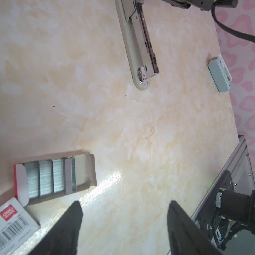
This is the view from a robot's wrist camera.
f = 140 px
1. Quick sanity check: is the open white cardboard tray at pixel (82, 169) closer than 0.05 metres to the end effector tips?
no
